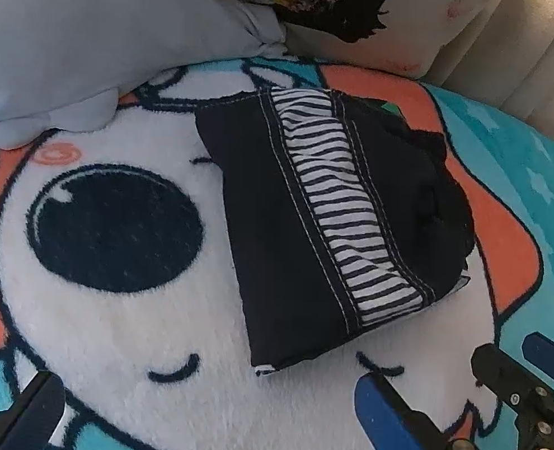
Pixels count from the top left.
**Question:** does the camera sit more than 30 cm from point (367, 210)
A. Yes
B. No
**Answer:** B.

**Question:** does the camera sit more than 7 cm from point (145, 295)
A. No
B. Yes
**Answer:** B.

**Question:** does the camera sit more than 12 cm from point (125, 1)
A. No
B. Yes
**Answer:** B.

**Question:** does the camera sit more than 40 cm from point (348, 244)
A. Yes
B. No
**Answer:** B.

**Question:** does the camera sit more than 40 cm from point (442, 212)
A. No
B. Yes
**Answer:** A.

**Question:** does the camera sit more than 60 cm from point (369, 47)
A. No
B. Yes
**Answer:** A.

